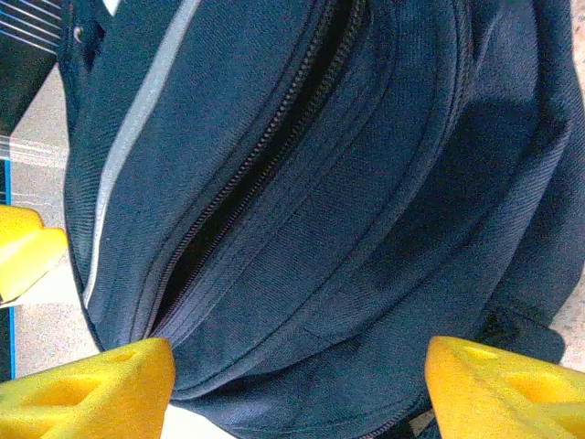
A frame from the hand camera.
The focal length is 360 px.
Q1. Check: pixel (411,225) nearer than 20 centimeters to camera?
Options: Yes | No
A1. Yes

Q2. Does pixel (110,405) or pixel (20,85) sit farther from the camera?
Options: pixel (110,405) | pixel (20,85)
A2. pixel (20,85)

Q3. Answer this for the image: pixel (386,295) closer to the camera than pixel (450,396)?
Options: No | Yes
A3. No

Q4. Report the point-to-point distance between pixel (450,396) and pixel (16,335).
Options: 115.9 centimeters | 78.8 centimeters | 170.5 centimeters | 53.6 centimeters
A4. 78.8 centimeters

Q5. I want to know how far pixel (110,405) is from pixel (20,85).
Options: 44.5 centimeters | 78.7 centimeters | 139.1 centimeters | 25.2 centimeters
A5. 78.7 centimeters

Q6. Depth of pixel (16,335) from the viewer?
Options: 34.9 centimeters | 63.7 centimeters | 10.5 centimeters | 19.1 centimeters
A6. 63.7 centimeters

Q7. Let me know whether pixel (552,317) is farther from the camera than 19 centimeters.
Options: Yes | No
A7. No

